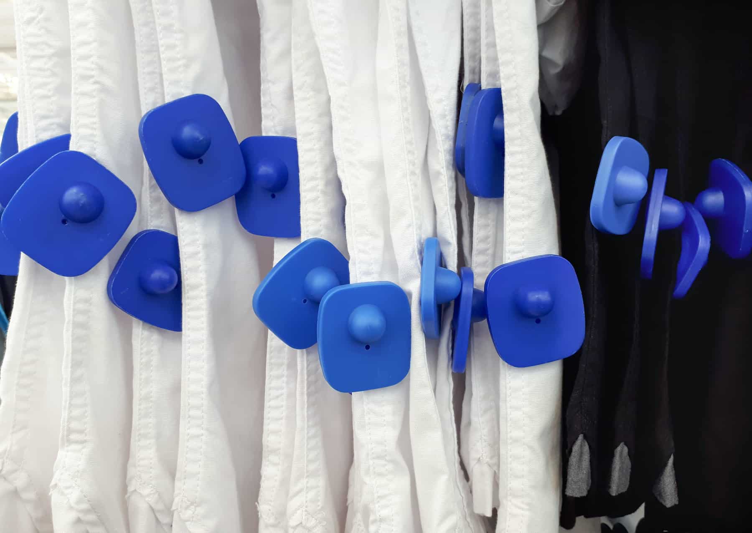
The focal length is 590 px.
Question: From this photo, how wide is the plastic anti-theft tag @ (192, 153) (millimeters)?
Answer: Approx. 44 millimeters

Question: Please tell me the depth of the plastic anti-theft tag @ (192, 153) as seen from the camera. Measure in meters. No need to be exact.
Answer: Approx. 0.29 meters

